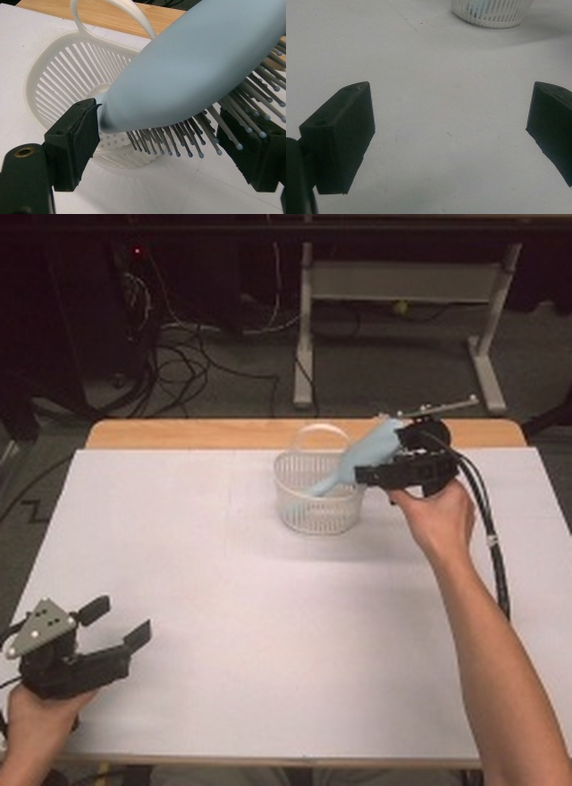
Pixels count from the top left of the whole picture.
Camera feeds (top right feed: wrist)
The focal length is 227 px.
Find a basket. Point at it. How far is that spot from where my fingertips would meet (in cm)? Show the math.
Where the fingertips would meet: at (450, 101), depth ≈ 10.8 cm
Basket: at (495, 10), depth ≈ 32.2 cm
Ahead = object depth − fingertip depth = 32.2 − 10.8 = 21.4 cm
Right of the fingertips ≈ 7.4 cm
Down from the fingertips ≈ -13.9 cm
Distance = √(ahead² + right² + down²) = √(21.4² + 7.4² + (-13.9)²) = 26.6 cm
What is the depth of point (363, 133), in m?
0.10
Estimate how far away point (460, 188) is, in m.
0.15
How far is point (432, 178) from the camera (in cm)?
15.5
